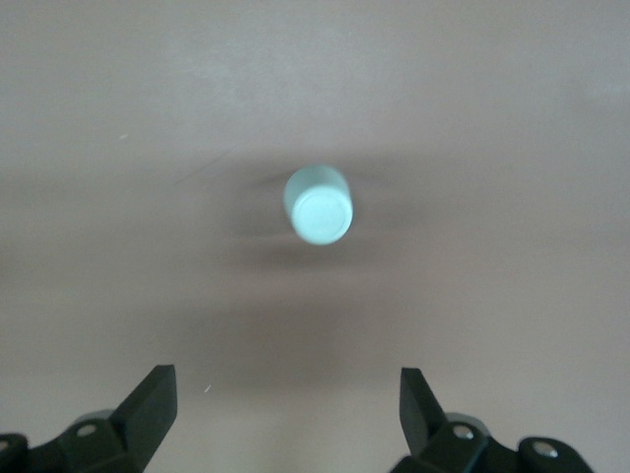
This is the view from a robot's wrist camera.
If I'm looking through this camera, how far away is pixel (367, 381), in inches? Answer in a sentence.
Measured from the camera, pixel (367, 381) is 20.3 inches away.
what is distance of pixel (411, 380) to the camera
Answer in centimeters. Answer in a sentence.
Measured from the camera, pixel (411, 380) is 13.4 centimeters away.
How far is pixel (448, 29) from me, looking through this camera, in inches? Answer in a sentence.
Pixel (448, 29) is at a depth of 15.4 inches.
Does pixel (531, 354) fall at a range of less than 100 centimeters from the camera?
yep
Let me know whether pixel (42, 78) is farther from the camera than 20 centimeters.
yep
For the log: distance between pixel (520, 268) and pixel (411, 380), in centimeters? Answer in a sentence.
The direct distance between pixel (520, 268) and pixel (411, 380) works out to 41.3 centimeters.
